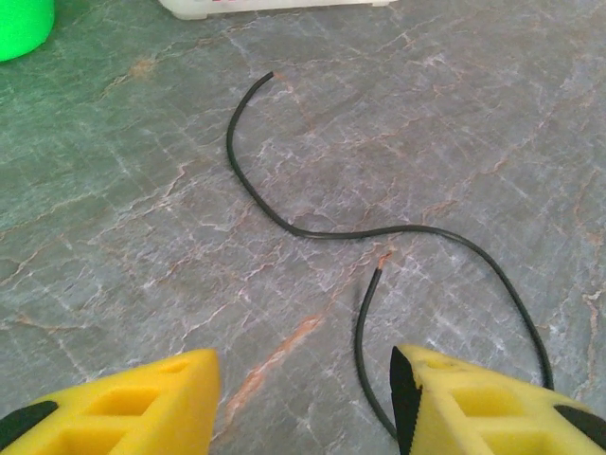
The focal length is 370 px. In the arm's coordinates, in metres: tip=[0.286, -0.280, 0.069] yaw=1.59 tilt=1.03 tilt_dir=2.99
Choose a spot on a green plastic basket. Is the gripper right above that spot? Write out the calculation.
Green plastic basket: pixel (26, 19)
Where the gripper would land: (263, 396)
Gap right in the picture ≈ -0.125 m
Gap up in the picture ≈ 0.153 m
Picture right, in the arm's axes = (cos(yaw), sin(yaw)) = (cos(1.59), sin(1.59)) = (-0.019, 1.000)
Picture up, in the arm's axes = (-sin(yaw), cos(yaw)) = (-1.000, -0.019)
Move = gap right · picture right + gap up · picture up = -0.125 · (-0.019, 1.000) + 0.153 · (-1.000, -0.019) = (-0.151, -0.128) m
New position = tip + move = (0.286, -0.280) + (-0.151, -0.128) = (0.135, -0.408) m
Distance to move = √((-0.151)² + (-0.128)²) = 0.198 m
Lined up (within 0.02 m)? 0.198 ≥ 0.02, so no
